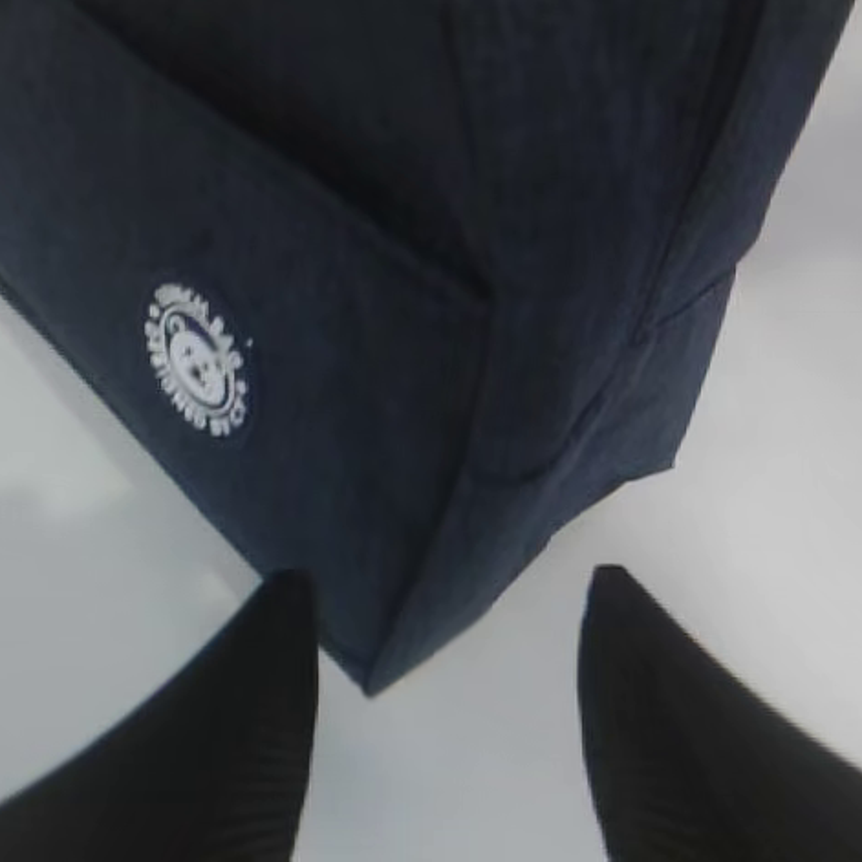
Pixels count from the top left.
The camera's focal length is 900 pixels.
<question>Please state the horizontal and vertical adjustment that aligns the gripper's axis with the white round logo. (Unit: mm)</question>
<answer>left 50 mm / up 18 mm</answer>
<question>How much approach distance remains between the fingertips and the white round logo (mm)?</question>
<answer>68 mm</answer>
